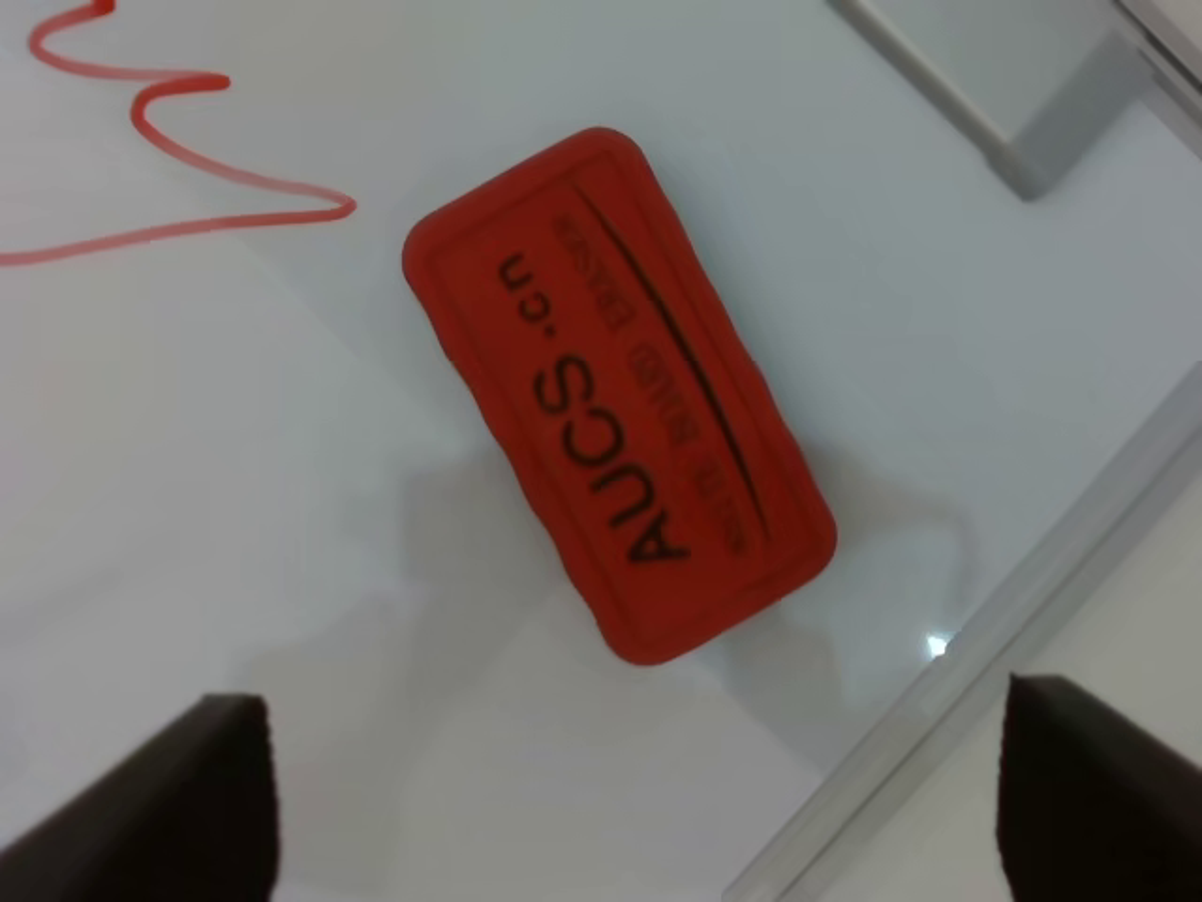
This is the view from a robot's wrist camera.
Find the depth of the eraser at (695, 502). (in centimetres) around 25.5 cm
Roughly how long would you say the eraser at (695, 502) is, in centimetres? around 11.2 cm
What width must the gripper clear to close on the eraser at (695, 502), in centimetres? around 5.8 cm
